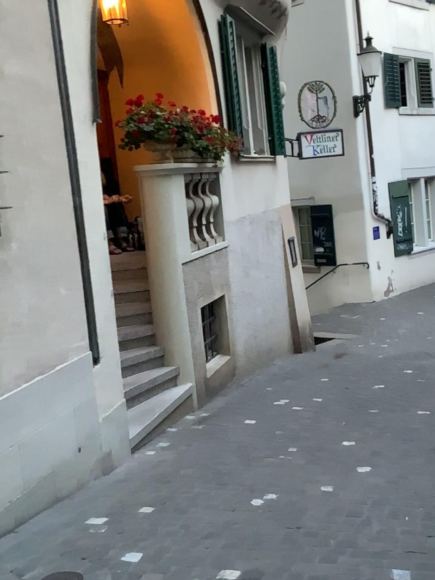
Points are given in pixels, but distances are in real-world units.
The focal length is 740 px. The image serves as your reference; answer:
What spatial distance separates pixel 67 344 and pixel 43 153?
1.19m

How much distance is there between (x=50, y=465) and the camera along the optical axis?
4.44 metres

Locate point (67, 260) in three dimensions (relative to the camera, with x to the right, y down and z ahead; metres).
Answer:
(-0.96, -0.19, 4.78)

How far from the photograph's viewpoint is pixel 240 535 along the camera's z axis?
3.74 m

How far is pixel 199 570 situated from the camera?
3368mm

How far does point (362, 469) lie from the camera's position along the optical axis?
4751 millimetres

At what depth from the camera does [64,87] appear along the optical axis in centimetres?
478

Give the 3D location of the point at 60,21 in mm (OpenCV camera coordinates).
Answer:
(-1006, -1720, 4698)

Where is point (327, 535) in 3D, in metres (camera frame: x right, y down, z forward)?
(0.54, 1.20, 3.70)

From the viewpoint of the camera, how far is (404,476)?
4.59 meters

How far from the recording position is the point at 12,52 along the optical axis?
13.7ft

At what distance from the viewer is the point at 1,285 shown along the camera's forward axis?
13.1 feet

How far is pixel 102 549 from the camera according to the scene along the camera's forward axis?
3.66 m
